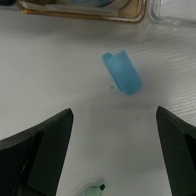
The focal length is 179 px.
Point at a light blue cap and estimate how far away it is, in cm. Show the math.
Pixel: (122, 73)
Endpoints: (113, 55), (135, 92)
Apparent span = √((135 - 113)² + (92 - 55)²) = 43 px
True span ≈ 4.1 cm
Depth = focal length · true span / apparent span = 179 · 4.1 / 43 = 17.1 cm
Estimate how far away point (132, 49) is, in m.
0.17
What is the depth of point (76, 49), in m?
0.18
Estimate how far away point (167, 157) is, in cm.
11.8
